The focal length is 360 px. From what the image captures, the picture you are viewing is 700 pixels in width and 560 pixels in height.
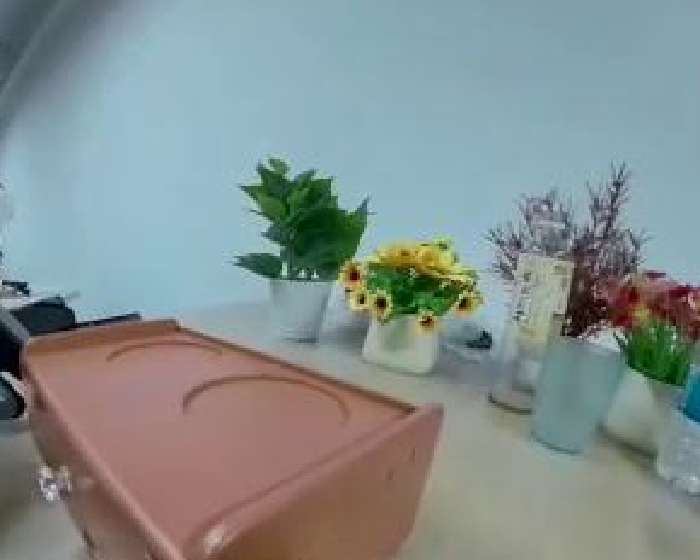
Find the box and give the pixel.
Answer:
(223, 426)

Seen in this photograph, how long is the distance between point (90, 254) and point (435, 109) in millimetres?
1804

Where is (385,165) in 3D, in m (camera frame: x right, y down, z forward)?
(0.089, -0.277, 0.948)

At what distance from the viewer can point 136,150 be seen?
1.488 metres

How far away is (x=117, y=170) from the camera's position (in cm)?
157.8

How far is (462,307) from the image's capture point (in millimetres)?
477

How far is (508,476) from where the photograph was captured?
0.865 feet

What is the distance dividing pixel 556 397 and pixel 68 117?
2661 mm

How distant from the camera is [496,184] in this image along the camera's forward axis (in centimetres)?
82.6

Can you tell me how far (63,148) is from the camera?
1.903 meters

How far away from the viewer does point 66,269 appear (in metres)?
1.910

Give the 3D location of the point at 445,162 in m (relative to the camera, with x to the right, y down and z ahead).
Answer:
(0.215, -0.261, 0.876)

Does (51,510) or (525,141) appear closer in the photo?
(51,510)

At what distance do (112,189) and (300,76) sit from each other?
114.3 centimetres

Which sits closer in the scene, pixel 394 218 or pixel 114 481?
pixel 114 481

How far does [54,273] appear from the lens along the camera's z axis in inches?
80.05

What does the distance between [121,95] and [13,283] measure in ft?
3.663
